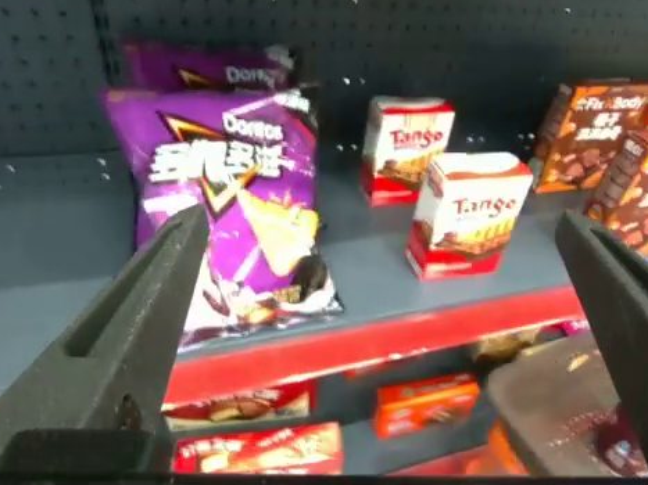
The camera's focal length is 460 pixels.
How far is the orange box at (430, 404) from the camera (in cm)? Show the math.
Physical span ≈ 18.2 cm
Opposite edges: (376, 414), (476, 396)
Span in the image = √((476 − 376)² + (414 − 396)²) = 102 px
Depth = focal length × physical span ÷ span in the image = 460 × 18.2 ÷ 102 = 82.1 cm
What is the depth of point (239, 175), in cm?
39.5
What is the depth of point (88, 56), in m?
0.48
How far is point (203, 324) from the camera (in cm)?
39.3
